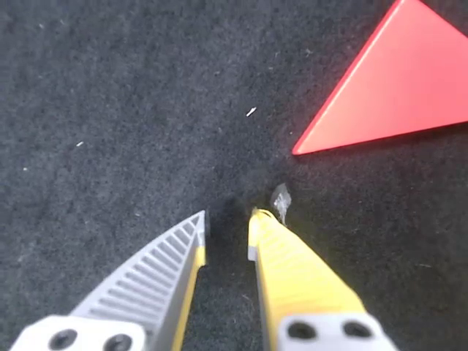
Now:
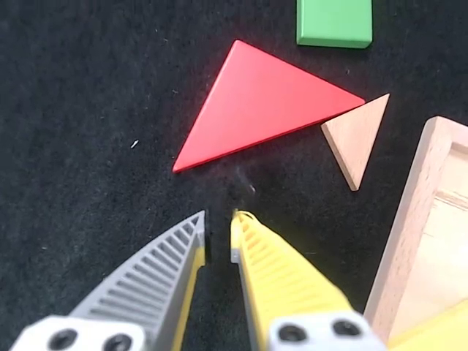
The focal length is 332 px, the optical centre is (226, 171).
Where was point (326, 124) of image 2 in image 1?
out of view
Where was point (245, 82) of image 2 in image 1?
[406, 55]
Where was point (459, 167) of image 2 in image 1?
out of view
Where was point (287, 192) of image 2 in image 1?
[415, 193]
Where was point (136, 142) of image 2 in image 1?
[253, 109]
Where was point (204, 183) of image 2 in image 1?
[323, 169]
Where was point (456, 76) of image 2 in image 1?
out of view
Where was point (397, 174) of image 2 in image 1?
out of view
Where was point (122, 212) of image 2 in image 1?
[226, 188]
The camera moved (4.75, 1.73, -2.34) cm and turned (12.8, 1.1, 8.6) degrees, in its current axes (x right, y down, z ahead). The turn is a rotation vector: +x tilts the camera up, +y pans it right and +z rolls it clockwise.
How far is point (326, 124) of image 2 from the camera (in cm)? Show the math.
Match in image 1: out of view, so can't triangulate
Depth ≈ 15.1 cm
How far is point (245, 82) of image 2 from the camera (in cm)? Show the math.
Match in image 1: (406, 55)
Lens distortion: small
With the camera's turn undone = (406, 55) rotated by (-12.8, -1.1, -8.6) degrees = (375, 111)
Disparity in x = 375 − 245 = 130 px
Pixels from centre = 375 − 226 = 149 px
Depth = (focal length × move right − pixels from centre × move ahead) ÷ disparity = (332 × 4.75 − 149 × (-2.34)) ÷ 130 = (1577 − (-348.66)) ÷ 130 = 1925.66 ÷ 130 = 14.8 cm
